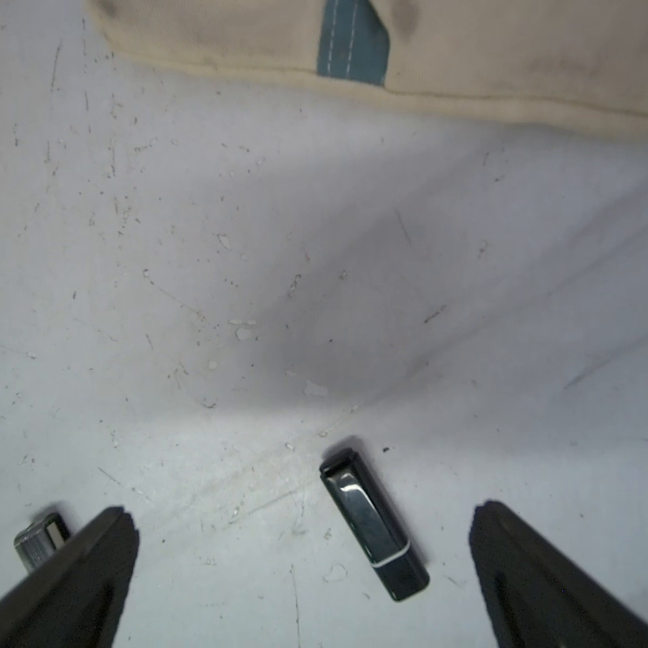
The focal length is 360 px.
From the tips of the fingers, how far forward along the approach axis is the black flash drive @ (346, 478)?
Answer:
36mm
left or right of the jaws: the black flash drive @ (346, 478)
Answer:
Right
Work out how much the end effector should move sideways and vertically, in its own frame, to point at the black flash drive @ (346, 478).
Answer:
17mm right, 25mm down
